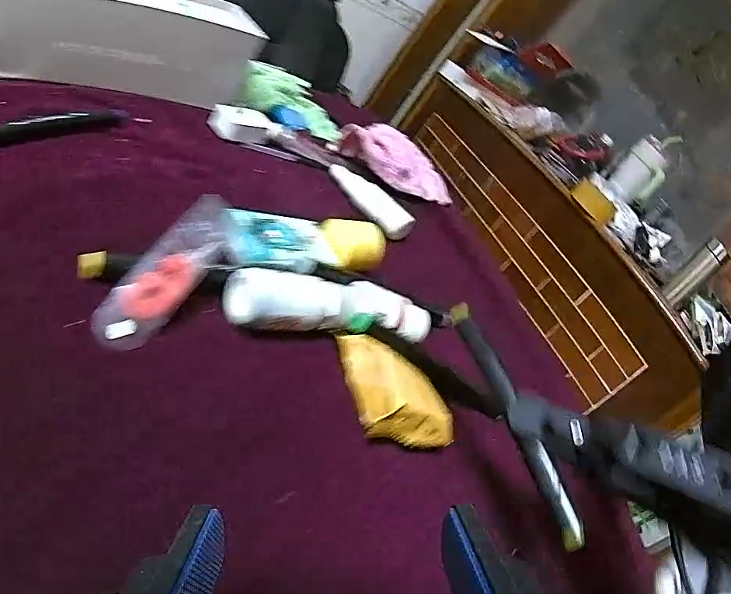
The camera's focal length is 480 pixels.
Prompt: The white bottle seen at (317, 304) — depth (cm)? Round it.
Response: 28 cm.

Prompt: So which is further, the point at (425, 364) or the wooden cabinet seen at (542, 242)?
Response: The wooden cabinet seen at (542, 242).

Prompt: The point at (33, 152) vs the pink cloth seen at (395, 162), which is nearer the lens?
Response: The point at (33, 152).

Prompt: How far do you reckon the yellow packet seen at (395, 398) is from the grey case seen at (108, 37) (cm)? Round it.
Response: 41 cm.

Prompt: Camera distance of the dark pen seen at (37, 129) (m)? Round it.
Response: 0.29 m.

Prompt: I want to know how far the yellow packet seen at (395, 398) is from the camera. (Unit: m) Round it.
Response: 0.26 m.

